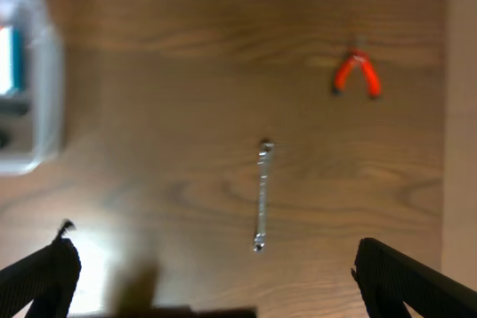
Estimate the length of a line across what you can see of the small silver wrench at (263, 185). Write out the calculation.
True size ≈ 17.0 cm
Edge pixels: (257, 252), (267, 141)
Apparent size = √((267 - 257)² + (252 - 141)²) = 111 px
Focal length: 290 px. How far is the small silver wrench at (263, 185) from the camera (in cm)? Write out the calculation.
Distance = focal length × true size / apparent size = 290 × 17.0 / 111 = 44.4 cm
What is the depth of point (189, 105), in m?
0.42
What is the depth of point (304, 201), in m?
0.46
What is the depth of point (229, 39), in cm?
42.9
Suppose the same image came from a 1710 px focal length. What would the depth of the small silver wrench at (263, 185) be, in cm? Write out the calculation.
Distance = focal length × true size / apparent size = 1710 × 17.0 / 111 = 261.9 cm
